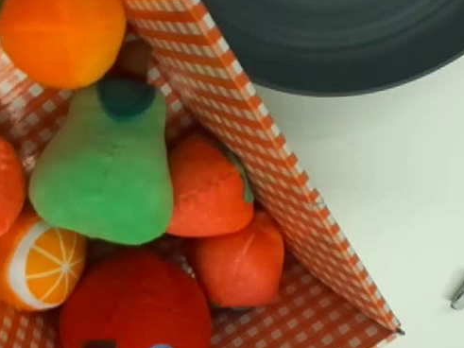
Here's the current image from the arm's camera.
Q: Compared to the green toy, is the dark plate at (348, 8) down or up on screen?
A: up
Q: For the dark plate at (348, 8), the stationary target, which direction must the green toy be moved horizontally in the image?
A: right
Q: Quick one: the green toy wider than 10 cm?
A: no
